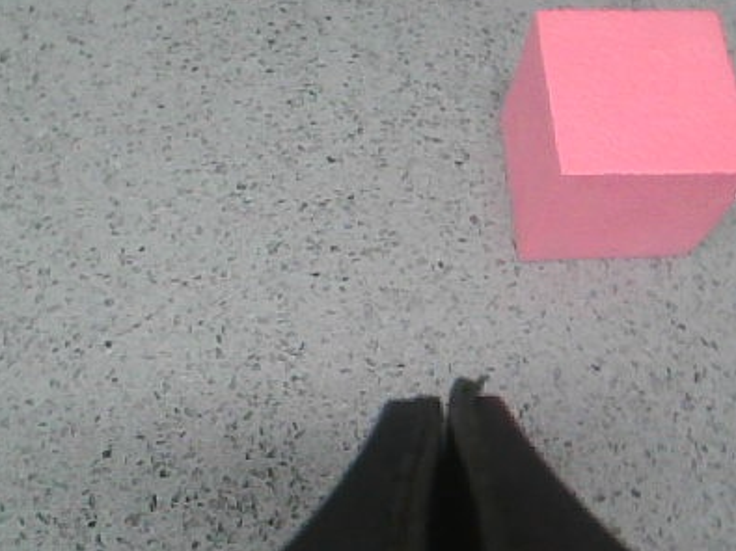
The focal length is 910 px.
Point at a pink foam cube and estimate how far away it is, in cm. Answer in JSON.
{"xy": [632, 157], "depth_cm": 26.0}
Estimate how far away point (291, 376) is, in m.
0.279
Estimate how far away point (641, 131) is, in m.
0.265
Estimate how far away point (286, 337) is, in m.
0.284
